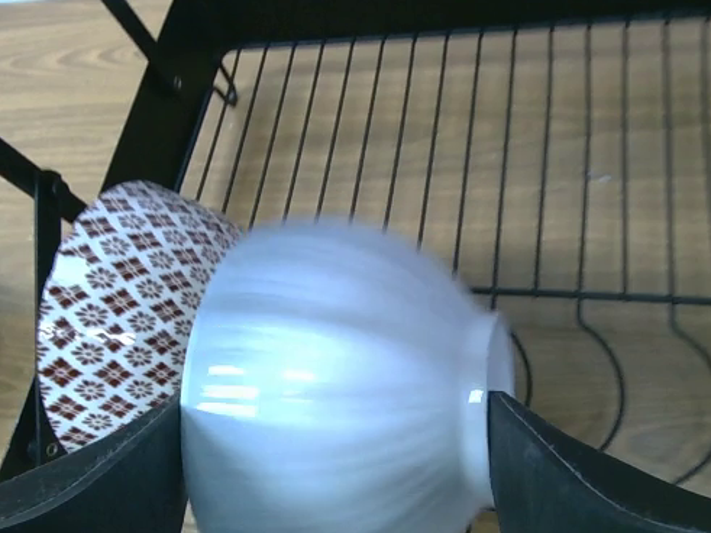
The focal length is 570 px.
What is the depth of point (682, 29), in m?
0.29
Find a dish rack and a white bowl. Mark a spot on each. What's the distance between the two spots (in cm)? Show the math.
Dish rack: at (477, 118), depth ~ 30.7 cm
White bowl: at (345, 364), depth ~ 12.5 cm
Gap in the image plane ~ 13.9 cm
Depth gap = 30.7 - 12.5 = 18.2 cm
Total distance = sqrt(gap in the image plane**2 + depth gap**2) = sqrt(13.9**2 + 18.2**2) = 22.9 cm
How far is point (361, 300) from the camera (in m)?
0.13
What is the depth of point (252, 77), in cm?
35.8
